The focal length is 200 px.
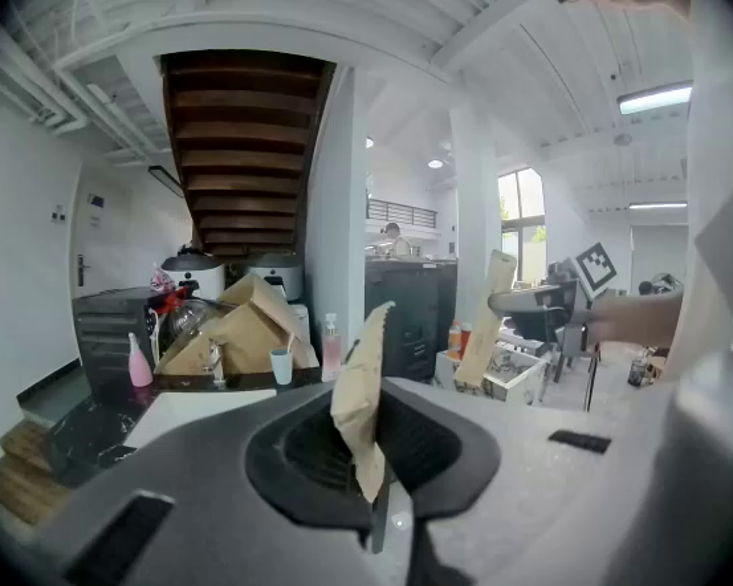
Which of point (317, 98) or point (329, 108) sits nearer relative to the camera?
point (317, 98)

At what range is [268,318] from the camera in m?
0.71

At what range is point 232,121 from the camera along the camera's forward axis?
1.17m

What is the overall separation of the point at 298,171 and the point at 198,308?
5.237 feet

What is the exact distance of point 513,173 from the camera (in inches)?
159.89

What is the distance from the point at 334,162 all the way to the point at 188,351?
1482mm

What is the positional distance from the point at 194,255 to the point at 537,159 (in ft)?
12.79

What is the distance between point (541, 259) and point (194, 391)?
6104 mm

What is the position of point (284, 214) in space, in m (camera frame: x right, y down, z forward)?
(-1.029, -0.979, 2.277)

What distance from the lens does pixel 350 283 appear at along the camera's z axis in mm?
1087

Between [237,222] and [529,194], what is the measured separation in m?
6.12

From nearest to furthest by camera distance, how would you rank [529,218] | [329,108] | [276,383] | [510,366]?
[276,383] < [510,366] < [329,108] < [529,218]

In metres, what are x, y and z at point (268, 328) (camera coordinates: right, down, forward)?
(-0.377, 0.138, 0.721)

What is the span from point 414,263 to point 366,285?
0.34m

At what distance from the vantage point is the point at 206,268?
4.417 feet

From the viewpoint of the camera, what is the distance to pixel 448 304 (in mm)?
1568

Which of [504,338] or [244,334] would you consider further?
[504,338]

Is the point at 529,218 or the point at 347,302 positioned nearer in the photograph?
the point at 347,302

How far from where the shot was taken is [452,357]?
3.519 ft

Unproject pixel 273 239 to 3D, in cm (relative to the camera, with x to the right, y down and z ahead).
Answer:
(-126.7, -72.4, 251.7)

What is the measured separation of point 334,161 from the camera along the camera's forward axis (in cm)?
132.0

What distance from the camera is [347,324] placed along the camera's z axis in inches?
44.14

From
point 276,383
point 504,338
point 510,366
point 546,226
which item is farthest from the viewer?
point 546,226
